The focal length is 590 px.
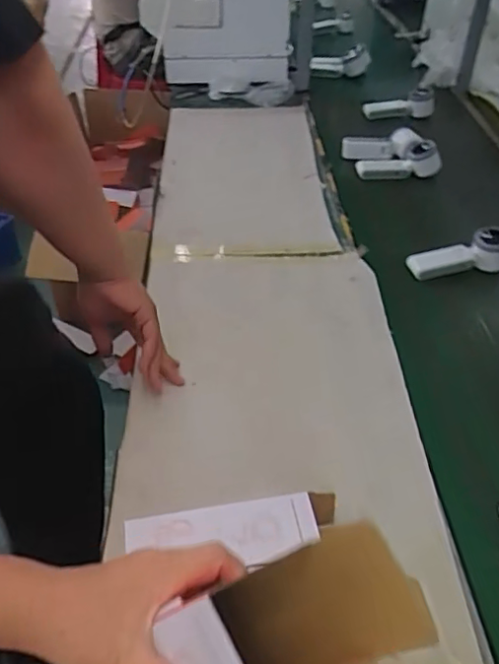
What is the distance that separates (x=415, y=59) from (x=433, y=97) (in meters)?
0.23

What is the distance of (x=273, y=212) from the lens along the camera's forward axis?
1.06m

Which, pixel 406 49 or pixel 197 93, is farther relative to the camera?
pixel 406 49

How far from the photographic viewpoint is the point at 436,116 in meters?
1.41

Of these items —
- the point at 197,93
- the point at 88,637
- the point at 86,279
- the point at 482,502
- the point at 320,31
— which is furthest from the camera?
the point at 320,31

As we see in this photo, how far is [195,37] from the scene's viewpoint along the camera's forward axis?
1.41 meters

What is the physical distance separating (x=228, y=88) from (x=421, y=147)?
58.7 centimetres

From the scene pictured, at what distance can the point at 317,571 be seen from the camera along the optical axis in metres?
0.32

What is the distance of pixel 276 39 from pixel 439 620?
1.34 metres

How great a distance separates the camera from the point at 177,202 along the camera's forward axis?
3.576 ft

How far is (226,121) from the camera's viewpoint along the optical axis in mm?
1427

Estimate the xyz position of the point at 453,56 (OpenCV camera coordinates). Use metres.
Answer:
(0.529, -0.716, 1.512)

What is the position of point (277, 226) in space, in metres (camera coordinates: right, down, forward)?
(0.049, -0.187, 1.033)

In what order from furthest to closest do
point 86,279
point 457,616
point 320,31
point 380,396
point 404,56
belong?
point 320,31, point 404,56, point 380,396, point 86,279, point 457,616

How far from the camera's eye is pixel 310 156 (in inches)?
46.97

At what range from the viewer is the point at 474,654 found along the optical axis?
0.52m

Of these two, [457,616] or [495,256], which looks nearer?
[457,616]

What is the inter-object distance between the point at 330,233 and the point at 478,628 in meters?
0.64

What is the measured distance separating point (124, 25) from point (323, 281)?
5.101 ft

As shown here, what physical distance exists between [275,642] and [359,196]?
3.754 ft

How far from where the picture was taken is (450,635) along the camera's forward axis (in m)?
0.53

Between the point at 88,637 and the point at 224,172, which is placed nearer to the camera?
the point at 88,637

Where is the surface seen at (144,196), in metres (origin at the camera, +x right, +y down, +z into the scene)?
(-0.328, -0.423, 1.835)
